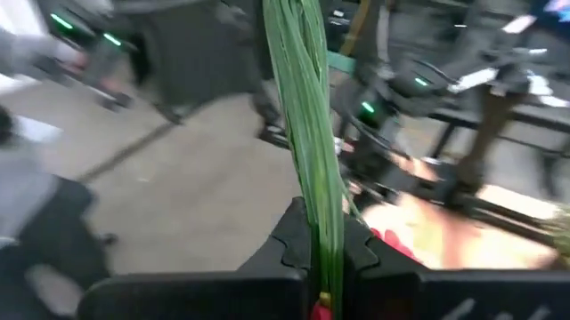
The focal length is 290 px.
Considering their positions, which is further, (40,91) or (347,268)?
(40,91)

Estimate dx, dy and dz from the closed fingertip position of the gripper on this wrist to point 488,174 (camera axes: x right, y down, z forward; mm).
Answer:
(496, 20, 622)

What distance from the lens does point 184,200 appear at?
70.62 inches

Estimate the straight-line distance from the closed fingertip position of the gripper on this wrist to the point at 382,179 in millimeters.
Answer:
357

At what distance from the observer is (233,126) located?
2.440 metres

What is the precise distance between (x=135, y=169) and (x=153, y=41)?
931 millimetres

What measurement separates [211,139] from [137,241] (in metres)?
0.977

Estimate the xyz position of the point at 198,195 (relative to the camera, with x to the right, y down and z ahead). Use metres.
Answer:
(-0.589, 0.225, 1.834)

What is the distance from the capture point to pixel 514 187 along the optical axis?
7.004 feet

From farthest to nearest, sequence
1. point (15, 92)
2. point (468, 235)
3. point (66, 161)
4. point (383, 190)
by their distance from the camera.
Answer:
1. point (15, 92)
2. point (66, 161)
3. point (468, 235)
4. point (383, 190)

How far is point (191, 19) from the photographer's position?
7.011ft

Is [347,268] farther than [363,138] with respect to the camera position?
No

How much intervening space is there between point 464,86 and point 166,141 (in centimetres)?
213.5

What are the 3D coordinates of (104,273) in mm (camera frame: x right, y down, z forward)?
(-768, 470, 1177)

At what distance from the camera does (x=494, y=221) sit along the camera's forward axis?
77.2cm

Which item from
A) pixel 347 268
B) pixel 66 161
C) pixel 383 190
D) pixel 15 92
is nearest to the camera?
pixel 347 268

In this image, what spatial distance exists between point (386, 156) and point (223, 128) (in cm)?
211.9

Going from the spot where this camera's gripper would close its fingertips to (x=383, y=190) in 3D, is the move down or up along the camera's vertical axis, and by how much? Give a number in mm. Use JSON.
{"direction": "down", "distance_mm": 31}

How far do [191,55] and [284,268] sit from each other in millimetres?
2524

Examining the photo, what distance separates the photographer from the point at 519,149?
98.89 inches

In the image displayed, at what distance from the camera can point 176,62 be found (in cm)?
225.5

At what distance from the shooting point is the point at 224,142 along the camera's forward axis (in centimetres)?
226.1

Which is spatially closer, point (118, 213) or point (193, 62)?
point (118, 213)

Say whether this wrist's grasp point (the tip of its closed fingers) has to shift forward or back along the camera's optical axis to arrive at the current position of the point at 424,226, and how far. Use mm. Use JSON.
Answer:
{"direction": "forward", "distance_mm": 641}

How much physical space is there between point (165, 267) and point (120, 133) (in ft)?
4.218

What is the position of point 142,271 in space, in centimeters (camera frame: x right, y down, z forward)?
(-73.5, 55.7, 142.2)

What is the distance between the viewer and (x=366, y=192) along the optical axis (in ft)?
1.518
